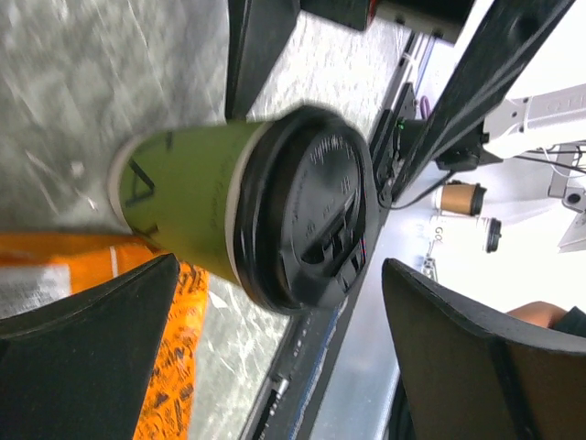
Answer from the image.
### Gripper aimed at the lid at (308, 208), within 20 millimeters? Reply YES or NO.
NO

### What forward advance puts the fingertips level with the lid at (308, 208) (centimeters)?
0.6

